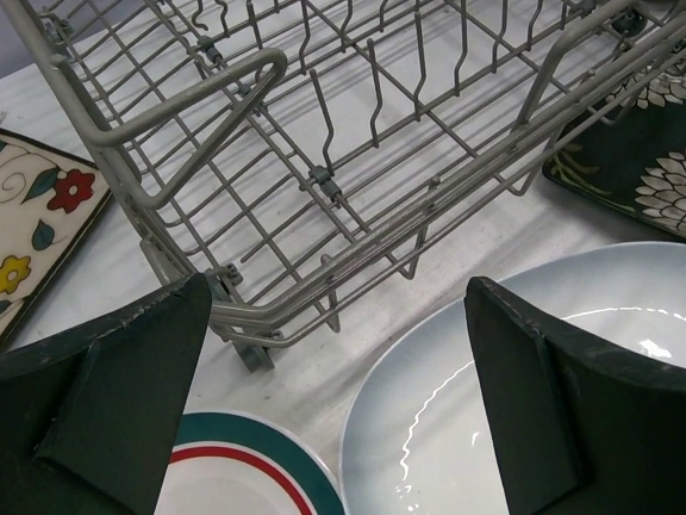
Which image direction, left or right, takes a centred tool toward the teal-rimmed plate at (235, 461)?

Left.

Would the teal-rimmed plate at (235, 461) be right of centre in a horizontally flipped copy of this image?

Yes.

